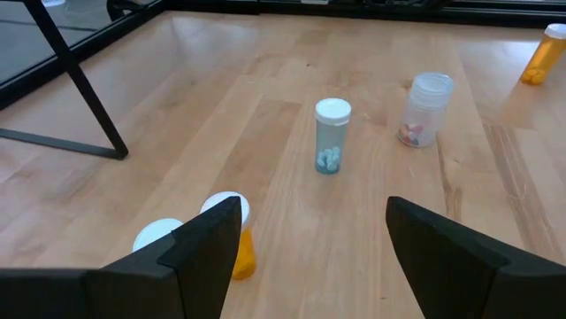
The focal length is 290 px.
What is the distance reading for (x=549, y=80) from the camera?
340mm

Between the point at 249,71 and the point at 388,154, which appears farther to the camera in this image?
the point at 249,71

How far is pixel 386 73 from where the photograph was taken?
1.199ft

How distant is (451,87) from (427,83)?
0.02m

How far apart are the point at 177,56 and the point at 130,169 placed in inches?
9.25

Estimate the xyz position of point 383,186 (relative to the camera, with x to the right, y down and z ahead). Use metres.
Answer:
(0.081, 0.020, 0.236)

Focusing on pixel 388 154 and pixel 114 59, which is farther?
pixel 114 59

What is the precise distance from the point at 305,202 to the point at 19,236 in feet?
0.71

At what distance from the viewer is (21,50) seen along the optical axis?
16.81 inches

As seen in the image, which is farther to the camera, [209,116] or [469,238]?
[209,116]

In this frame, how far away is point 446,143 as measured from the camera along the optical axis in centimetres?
26.8

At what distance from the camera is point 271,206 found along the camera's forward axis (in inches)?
8.89

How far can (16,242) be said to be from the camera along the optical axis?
0.21 meters

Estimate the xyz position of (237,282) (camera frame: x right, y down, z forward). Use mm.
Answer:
(-31, 77, 184)

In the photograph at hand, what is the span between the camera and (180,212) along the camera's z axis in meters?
0.23

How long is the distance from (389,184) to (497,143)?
0.12m

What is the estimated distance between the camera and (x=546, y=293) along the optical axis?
0.153 ft
